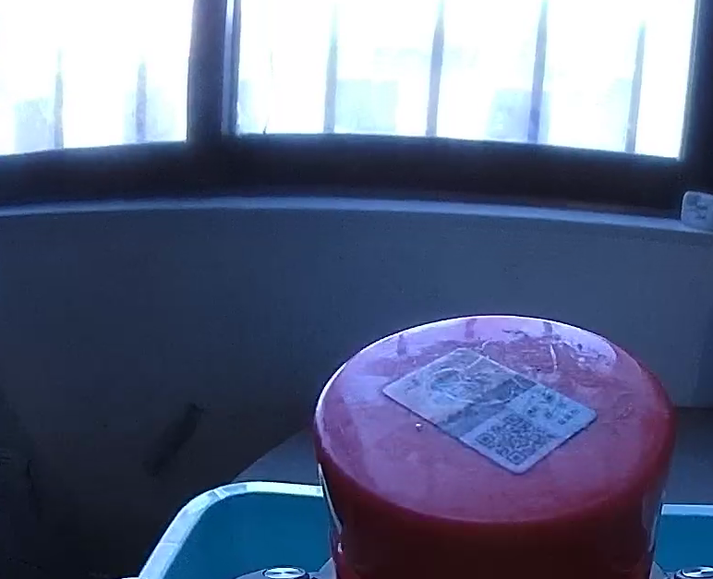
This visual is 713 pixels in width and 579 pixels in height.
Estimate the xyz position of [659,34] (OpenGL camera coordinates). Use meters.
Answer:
(0.427, 0.394, -0.908)

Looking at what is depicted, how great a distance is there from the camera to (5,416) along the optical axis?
95.8 centimetres

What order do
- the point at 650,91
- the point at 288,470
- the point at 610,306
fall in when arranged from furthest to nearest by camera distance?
the point at 650,91 → the point at 610,306 → the point at 288,470

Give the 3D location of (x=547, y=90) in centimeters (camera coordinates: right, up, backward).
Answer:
(26.6, 29.5, -95.4)

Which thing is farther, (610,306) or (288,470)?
(610,306)

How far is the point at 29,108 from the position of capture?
3.257ft

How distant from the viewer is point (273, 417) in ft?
3.00

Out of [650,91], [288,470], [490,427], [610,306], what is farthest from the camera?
[650,91]

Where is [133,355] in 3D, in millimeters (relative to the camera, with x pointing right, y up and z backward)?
(-309, -83, -915)

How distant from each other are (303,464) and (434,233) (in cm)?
31.4

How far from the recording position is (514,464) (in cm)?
7.6

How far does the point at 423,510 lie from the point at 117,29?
1.04 m

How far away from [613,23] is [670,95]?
138mm

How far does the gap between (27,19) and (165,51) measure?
26.7 centimetres

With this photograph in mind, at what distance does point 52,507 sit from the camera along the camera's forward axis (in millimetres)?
917

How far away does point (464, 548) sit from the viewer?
0.237 feet

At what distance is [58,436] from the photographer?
95.8 centimetres

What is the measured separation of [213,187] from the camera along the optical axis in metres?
0.96

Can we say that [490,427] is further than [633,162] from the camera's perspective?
No

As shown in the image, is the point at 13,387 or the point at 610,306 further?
the point at 13,387

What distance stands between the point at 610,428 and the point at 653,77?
3.267ft

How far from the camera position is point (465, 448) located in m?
0.08

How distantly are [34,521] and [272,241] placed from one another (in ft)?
1.69
